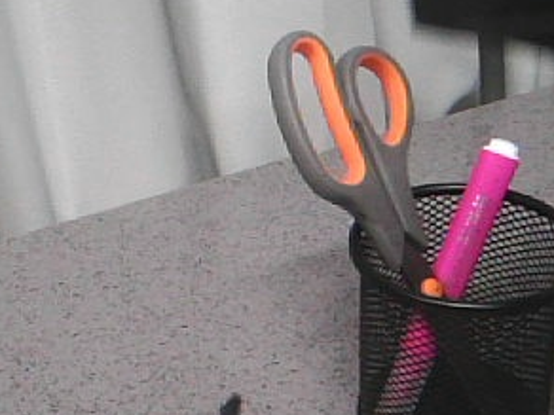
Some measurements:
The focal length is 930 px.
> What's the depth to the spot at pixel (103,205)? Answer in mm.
585
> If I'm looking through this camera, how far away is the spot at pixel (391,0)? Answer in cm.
65.7
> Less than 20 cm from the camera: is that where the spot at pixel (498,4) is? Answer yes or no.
No.
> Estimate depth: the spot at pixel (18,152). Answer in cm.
55.9
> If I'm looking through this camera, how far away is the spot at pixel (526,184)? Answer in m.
0.594
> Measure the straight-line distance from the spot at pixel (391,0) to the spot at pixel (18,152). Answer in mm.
278
